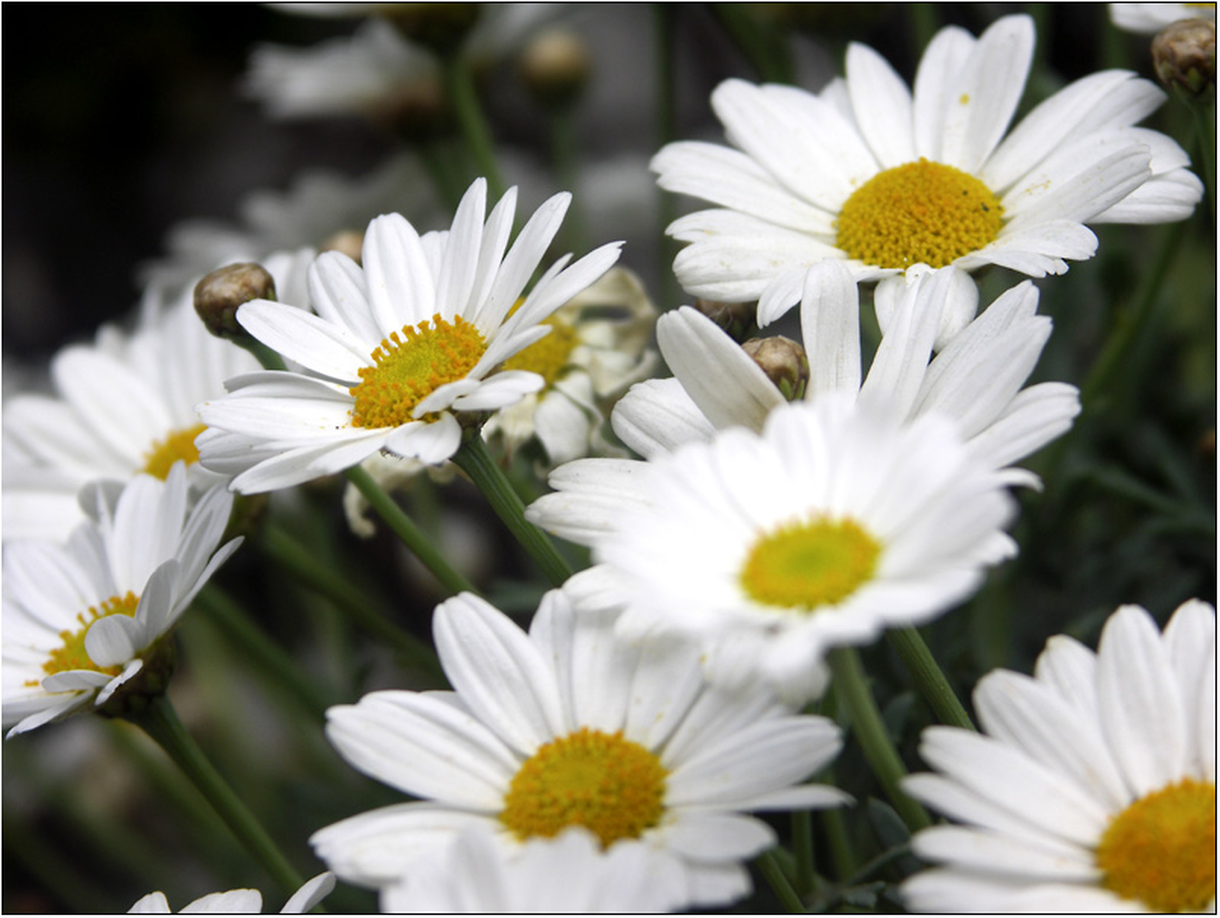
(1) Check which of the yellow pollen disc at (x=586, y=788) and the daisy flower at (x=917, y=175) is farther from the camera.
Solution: The daisy flower is more distant.
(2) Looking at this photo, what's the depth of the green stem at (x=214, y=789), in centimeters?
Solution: Close to 14.6 centimeters.
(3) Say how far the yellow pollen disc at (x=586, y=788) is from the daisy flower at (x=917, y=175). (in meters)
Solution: Just about 0.062 meters.
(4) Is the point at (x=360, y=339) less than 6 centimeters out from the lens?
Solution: no
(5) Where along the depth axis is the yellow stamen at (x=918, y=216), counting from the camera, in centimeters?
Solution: 15.3 centimeters, roughly.
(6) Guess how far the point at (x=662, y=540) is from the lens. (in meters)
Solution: The point at (x=662, y=540) sits about 0.120 meters away.
